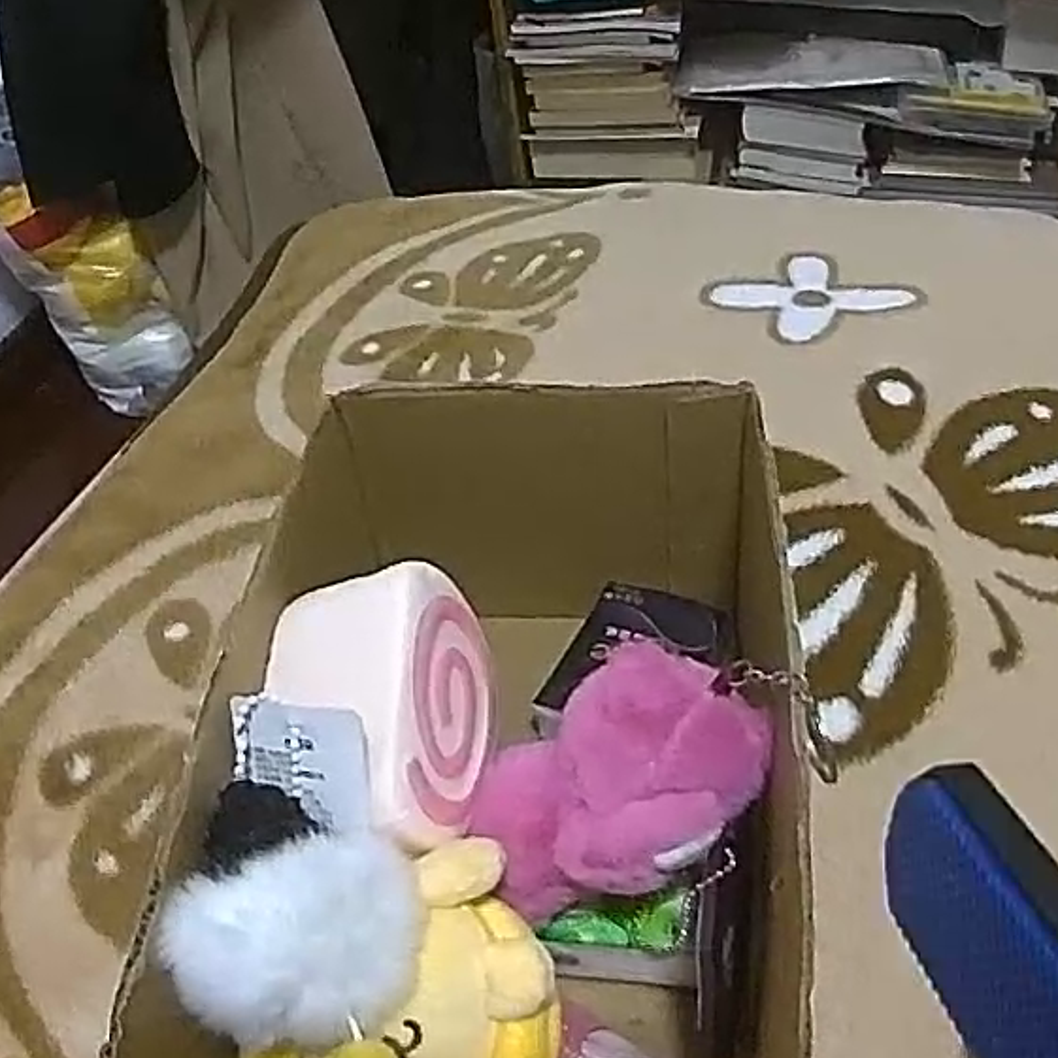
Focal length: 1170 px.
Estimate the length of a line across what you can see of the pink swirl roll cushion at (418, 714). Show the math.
True span ≈ 7.1 cm
Endpoints: (313, 588), (476, 784)
Span in the image = √((476 - 313)² + (784 - 588)²) = 255 px
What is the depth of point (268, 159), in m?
1.31
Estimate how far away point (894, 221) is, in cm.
65.7
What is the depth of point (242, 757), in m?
0.29
